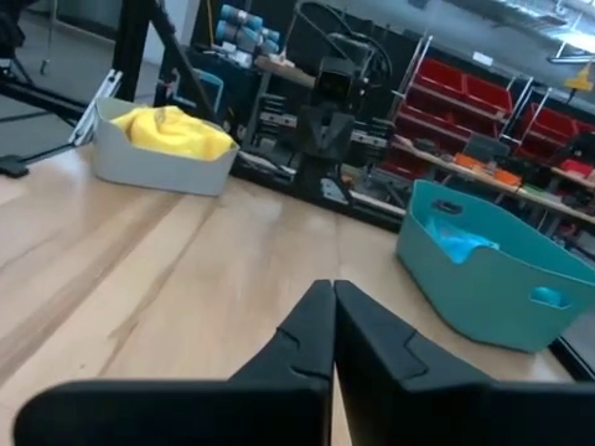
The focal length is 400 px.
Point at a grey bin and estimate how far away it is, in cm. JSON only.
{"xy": [134, 166], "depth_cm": 53.0}
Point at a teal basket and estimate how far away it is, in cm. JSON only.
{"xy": [513, 291], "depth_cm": 43.8}
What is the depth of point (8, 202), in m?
0.405
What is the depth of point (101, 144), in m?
0.513
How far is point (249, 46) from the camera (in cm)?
255.3
